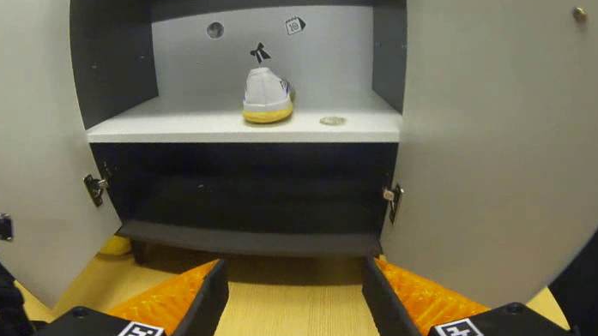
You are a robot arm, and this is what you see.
What depth would a depth sensor at the camera report for the shoe cabinet at (250, 127)? Report lengths in cm.
31.1 cm
Not the pixel distance, the real one: how far is the spot at (83, 192) from the shoe cabinet at (250, 127)? Report lengths in cm.
28.6 cm
Looking at this photo, what's the depth of the spot at (291, 55)? Report lengths in cm.
52.5 cm
What distance is the spot at (357, 39) from the camera at? Report lengths in cm.
50.3 cm
is the spot at (211, 162) closer than 130 cm to the camera
yes
distance camera the spot at (444, 46)
Report lengths in cm.
19.0 cm
Quick one: the spot at (224, 39) or the spot at (175, 302), which is farther out from the camera?
the spot at (224, 39)
